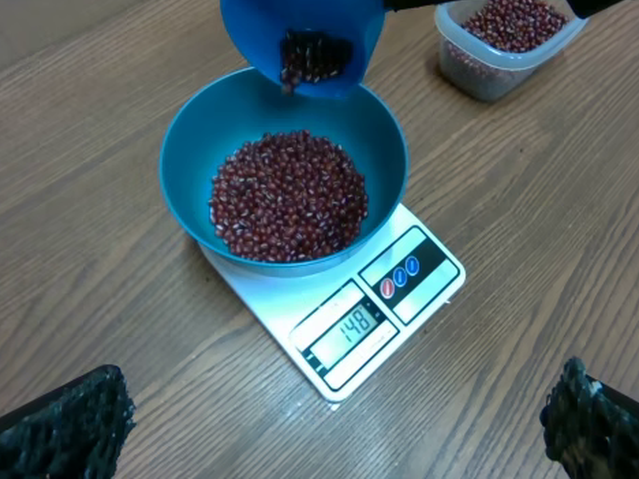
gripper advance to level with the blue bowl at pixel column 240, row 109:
0.287 metres
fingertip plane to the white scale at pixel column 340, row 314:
0.206 metres
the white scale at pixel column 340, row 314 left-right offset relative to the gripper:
0.005 metres to the left
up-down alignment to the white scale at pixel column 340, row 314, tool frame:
0.131 metres down
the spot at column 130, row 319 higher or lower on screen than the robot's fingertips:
higher
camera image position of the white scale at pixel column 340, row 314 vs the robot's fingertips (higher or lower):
higher
